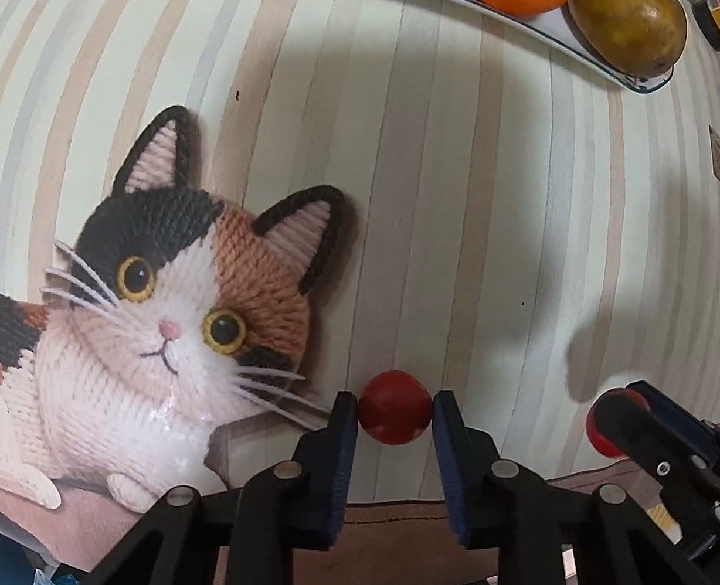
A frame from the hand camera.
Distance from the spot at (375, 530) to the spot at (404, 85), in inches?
Approximately 8 inches.
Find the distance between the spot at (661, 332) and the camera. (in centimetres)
Approximately 17 centimetres.
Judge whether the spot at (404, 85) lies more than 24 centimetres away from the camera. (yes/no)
No.
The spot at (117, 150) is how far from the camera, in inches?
Approximately 4 inches.
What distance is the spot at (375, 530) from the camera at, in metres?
Approximately 0.14 metres.
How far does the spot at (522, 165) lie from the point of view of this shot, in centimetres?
Approximately 14 centimetres.
